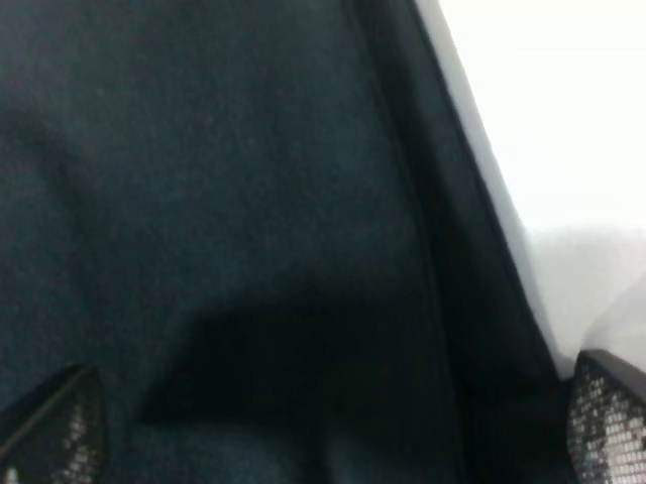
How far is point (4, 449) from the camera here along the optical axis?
86 mm

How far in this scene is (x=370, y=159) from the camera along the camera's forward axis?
11.6cm

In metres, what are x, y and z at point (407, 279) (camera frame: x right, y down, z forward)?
(0.016, 0.007, 0.118)

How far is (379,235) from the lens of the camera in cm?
11.8

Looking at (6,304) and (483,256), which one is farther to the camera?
(6,304)

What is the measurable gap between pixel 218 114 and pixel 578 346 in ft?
0.274

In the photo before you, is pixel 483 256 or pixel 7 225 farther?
pixel 7 225

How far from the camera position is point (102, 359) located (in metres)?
0.136

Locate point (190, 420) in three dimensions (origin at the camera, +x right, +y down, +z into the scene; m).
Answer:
(-0.028, 0.038, 0.130)

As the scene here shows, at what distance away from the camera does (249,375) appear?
12.7cm

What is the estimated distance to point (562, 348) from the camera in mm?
120

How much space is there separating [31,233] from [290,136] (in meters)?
0.064

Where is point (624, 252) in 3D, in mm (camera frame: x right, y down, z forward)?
(53, 2, 109)

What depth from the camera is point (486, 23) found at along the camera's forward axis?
0.339 feet

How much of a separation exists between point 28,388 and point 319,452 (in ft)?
0.218

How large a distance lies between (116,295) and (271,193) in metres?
0.042

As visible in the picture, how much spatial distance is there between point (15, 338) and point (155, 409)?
36mm

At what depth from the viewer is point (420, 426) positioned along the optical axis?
0.120 m

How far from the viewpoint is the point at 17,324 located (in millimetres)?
138

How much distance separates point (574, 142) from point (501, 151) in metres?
0.012
